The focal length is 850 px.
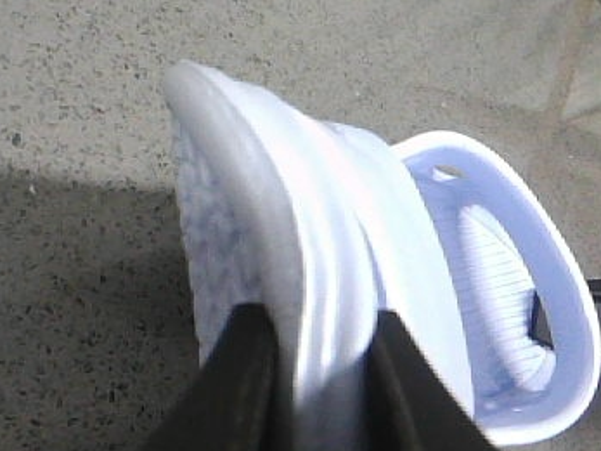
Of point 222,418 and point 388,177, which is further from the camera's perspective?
point 388,177

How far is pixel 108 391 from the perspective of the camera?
0.903 ft

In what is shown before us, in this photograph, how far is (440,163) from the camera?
275 millimetres

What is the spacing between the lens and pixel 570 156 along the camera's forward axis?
0.669 meters

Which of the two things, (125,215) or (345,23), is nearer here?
(125,215)

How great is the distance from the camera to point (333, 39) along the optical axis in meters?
0.469

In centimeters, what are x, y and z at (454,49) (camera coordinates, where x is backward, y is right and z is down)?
(-58.9, 10.9, -12.3)

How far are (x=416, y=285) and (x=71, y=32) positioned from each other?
0.685ft

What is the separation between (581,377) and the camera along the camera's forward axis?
28.7 cm

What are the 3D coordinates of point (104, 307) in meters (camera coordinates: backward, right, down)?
(-0.286, -0.064, 0.026)

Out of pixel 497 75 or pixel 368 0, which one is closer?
pixel 368 0

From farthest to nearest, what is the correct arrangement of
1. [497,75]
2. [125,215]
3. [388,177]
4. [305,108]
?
1. [497,75]
2. [305,108]
3. [125,215]
4. [388,177]

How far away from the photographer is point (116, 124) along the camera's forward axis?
1.057ft

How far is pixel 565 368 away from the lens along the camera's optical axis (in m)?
0.296

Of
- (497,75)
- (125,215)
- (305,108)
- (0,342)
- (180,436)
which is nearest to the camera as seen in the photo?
(180,436)

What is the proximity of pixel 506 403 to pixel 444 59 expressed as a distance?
326 millimetres

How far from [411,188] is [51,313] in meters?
0.135

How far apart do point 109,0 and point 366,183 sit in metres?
0.233

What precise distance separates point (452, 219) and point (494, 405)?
0.062 metres

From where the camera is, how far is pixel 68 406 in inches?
10.37

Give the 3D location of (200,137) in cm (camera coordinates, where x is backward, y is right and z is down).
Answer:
(-13.0, -1.5, -1.3)

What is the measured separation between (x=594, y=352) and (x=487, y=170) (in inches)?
2.74

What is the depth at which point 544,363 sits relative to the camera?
1.078 feet
